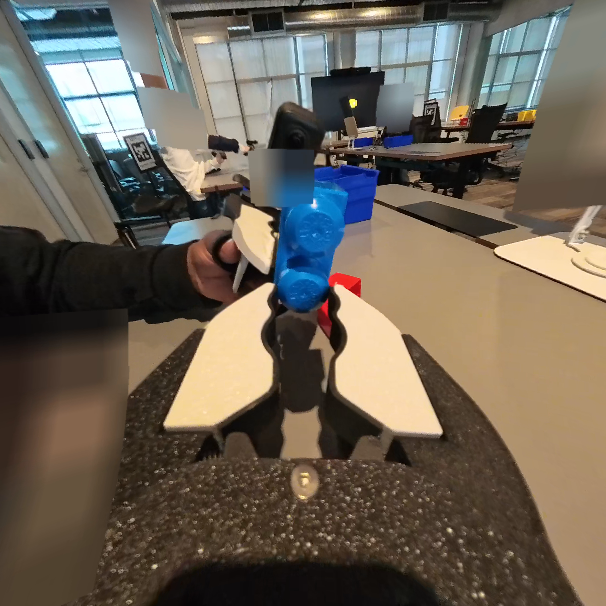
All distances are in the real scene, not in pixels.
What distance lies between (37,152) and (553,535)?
388.9 cm

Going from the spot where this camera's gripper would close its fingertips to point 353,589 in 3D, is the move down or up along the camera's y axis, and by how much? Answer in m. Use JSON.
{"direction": "down", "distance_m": 0.052}

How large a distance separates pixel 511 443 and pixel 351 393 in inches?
7.10

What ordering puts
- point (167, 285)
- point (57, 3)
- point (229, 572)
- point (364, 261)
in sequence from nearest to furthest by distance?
1. point (229, 572)
2. point (167, 285)
3. point (364, 261)
4. point (57, 3)

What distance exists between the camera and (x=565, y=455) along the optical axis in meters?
0.164

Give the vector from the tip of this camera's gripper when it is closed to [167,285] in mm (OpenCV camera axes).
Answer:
(-162, -11, 162)

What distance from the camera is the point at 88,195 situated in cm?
323.1

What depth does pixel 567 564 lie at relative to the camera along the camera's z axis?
12.6cm

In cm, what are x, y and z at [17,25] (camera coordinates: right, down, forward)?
(-295.6, -287.5, 263.0)

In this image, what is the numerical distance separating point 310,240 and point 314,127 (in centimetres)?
16.0

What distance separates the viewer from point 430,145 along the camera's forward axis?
9.132 ft

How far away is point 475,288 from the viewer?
1.073 ft

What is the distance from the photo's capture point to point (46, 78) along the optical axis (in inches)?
113.00

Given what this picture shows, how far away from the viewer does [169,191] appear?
233.2 cm

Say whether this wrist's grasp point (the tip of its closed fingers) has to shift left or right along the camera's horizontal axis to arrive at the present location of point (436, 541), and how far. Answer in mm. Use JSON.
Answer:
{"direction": "right", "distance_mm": 22}

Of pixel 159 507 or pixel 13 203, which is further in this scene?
pixel 13 203

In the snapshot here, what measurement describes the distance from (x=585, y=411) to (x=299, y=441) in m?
0.211

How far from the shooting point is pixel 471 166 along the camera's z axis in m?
2.493

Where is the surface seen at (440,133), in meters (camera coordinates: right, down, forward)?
(2.426, -2.984, 4.488)

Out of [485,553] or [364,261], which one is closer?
[485,553]

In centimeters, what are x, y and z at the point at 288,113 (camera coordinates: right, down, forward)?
(-1.2, -15.7, 21.1)

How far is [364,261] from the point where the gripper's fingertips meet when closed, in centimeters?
30.8

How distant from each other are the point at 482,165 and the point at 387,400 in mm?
3238

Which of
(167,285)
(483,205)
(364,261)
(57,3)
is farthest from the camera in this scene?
(57,3)

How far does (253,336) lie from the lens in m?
0.089

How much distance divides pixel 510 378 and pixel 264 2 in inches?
238.04
